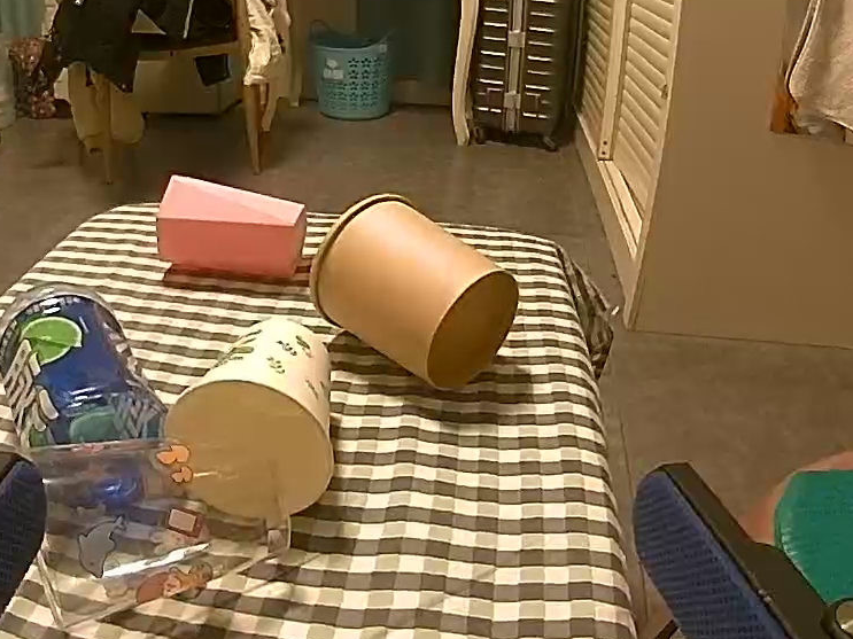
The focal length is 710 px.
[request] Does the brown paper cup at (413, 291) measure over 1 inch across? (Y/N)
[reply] Y.
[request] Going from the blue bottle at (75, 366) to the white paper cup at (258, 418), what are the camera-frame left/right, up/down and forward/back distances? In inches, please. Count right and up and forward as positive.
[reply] (+3, -1, +0)
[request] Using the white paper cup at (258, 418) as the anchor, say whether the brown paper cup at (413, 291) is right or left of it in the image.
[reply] right
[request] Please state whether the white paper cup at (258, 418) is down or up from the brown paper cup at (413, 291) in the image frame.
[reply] down
